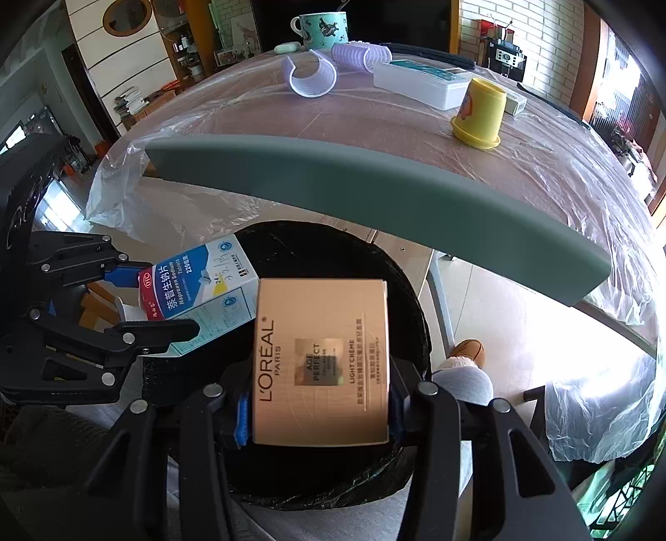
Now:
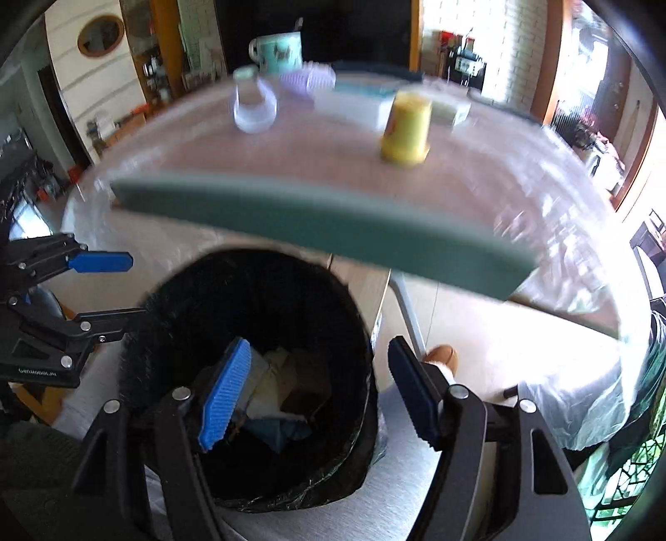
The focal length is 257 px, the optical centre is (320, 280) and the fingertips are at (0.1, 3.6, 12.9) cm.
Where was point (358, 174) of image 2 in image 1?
[433, 154]
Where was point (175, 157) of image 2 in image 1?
[220, 123]
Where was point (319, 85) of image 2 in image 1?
[376, 59]
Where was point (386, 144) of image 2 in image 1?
[459, 127]
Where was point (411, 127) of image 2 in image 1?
[488, 112]
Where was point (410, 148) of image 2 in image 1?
[486, 134]
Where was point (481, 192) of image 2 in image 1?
[551, 188]
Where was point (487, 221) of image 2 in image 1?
[563, 219]
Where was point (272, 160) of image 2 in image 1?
[334, 131]
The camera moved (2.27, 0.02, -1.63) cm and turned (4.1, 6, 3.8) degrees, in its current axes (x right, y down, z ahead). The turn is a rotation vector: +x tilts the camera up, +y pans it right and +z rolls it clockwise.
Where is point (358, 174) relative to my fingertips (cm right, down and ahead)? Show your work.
Same point in image 1: (433, 154)
Lens distortion: too large to triangulate
Estimated depth ~ 15.0 cm
Right of the camera ~ 2.3 cm
Down from the camera ~ -6.6 cm
Offset = (right, down, depth) - fingertips = (2.3, -6.6, 15.0) - (0.1, 3.6, 12.9) = (2.2, -10.2, 2.1) cm
Between the fingers? no
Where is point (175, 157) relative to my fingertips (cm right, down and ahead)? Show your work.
Same point in image 1: (220, 123)
Lens distortion: too large to triangulate
Estimated depth ~ 18.8 cm
Right of the camera ~ -13.3 cm
Down from the camera ~ -11.2 cm
Offset = (right, down, depth) - fingertips = (-13.3, -11.2, 18.8) - (0.1, 3.6, 12.9) = (-13.4, -14.8, 5.9) cm
Between the fingers? no
